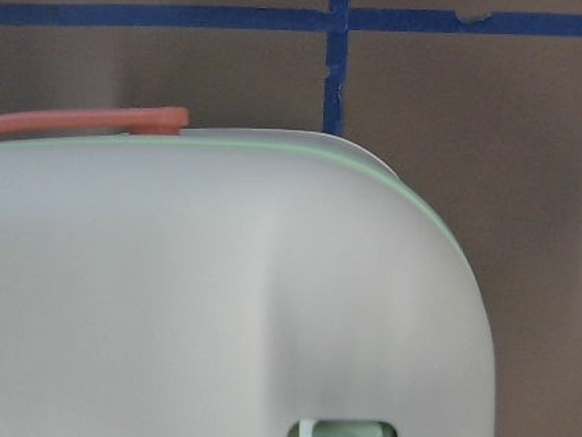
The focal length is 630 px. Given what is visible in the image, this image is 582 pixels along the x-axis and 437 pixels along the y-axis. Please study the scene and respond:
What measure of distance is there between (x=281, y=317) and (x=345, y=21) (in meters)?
0.193

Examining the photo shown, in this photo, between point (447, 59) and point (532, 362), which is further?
point (532, 362)

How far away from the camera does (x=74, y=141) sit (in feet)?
0.614

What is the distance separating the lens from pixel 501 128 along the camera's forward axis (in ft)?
1.020

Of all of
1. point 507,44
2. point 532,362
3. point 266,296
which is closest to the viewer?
point 266,296

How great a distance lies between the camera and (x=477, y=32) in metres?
0.304

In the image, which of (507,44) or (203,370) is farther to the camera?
(507,44)

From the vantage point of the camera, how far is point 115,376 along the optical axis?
0.166 meters

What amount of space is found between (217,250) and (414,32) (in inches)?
7.55

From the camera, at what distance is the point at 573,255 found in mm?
319

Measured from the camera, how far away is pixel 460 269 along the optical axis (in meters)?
0.170

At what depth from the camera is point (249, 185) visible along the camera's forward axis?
0.164 meters

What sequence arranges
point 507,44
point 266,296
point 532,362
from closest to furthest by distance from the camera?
point 266,296 < point 507,44 < point 532,362

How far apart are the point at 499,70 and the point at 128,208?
21.2cm

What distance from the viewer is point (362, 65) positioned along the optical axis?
311 millimetres

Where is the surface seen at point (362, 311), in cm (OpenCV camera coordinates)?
(1.8, 2.4, 16.0)

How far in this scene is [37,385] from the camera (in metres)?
0.169

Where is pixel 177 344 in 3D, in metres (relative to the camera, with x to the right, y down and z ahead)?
(-0.029, 0.033, 0.163)

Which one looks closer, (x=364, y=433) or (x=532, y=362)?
(x=364, y=433)

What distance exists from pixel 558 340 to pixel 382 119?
0.147 meters

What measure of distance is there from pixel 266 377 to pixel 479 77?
0.207m

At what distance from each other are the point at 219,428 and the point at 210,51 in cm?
20.6

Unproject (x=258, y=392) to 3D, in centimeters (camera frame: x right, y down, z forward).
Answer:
(-0.8, 4.5, 16.1)
